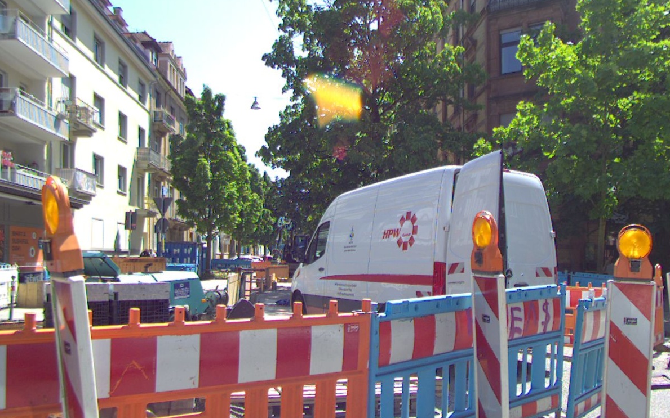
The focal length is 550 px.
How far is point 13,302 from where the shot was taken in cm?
1461

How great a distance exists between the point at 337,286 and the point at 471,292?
403cm

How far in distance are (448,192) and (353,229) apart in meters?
2.41

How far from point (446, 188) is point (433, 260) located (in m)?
0.90

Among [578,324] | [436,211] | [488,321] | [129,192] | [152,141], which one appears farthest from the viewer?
[152,141]

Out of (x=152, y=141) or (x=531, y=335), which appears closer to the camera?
(x=531, y=335)

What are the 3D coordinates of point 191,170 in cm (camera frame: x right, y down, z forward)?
(-916, -237, 3522)

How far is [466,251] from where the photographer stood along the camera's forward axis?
6.64m

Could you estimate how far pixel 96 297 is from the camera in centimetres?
225

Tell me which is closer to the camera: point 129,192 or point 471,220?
point 471,220

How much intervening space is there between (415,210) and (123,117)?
109 feet

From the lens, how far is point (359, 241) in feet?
29.5

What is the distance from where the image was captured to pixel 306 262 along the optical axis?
10.9m

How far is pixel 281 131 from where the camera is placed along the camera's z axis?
2438 cm

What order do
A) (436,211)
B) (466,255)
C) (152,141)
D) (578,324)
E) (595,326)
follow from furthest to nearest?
(152,141)
(436,211)
(466,255)
(595,326)
(578,324)

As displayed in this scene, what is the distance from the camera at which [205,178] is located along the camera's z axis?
3595 cm

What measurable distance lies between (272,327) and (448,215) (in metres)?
5.34

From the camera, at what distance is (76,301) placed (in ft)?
15.4

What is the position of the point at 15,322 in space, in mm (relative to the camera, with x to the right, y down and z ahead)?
(-6971, 2379, 11655)

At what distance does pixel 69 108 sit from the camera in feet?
89.8

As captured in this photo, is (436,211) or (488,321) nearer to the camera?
(488,321)

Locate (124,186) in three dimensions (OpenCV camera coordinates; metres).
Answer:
(-14.09, -1.43, 36.66)

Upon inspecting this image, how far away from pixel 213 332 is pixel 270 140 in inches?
610
